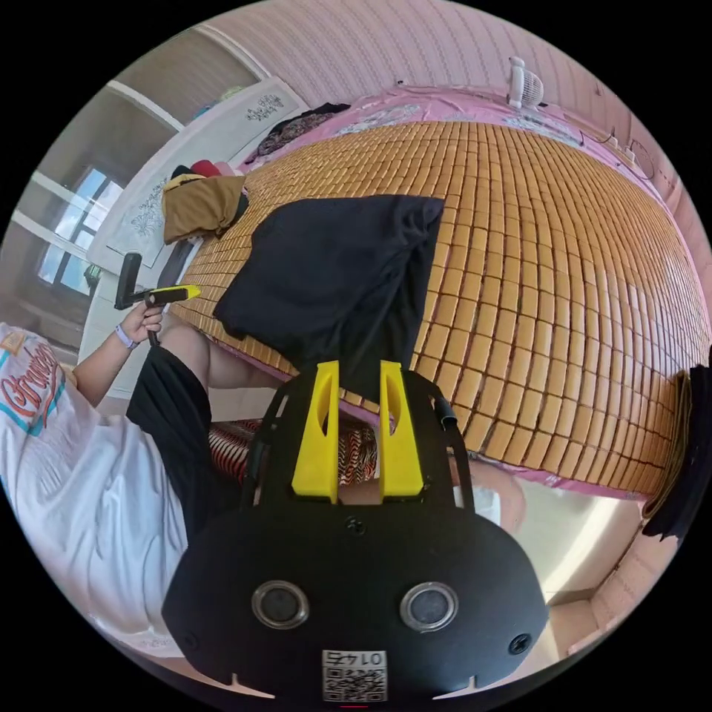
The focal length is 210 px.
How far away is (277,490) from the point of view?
0.056 m

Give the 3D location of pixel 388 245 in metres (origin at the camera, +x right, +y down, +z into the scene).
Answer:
(0.040, -0.153, 0.243)

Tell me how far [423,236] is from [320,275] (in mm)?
150

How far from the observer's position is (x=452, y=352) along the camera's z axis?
20.0 centimetres

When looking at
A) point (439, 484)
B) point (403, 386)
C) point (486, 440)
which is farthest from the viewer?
point (486, 440)

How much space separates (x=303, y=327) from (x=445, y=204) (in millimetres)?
276

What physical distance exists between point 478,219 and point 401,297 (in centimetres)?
16.4

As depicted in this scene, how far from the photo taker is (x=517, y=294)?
0.183 metres

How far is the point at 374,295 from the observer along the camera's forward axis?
24.3 cm

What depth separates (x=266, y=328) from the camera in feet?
0.964

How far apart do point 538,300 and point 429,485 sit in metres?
0.238

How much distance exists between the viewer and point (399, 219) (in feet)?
0.796

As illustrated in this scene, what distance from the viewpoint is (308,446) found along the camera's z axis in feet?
0.230

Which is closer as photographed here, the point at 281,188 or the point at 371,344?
the point at 371,344

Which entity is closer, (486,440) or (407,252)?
(486,440)

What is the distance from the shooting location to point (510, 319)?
18.2 cm

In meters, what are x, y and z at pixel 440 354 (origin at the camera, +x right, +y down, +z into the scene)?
(0.085, -0.009, 0.204)

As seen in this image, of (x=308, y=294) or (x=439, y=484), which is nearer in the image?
(x=439, y=484)

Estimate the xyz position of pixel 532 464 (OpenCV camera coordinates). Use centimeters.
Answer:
(17.2, 10.0, 14.6)

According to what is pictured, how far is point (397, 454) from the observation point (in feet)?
0.222

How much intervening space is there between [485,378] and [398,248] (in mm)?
187

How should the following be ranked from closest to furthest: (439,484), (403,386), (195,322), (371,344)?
(439,484) → (403,386) → (371,344) → (195,322)

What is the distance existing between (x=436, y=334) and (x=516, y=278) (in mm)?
121
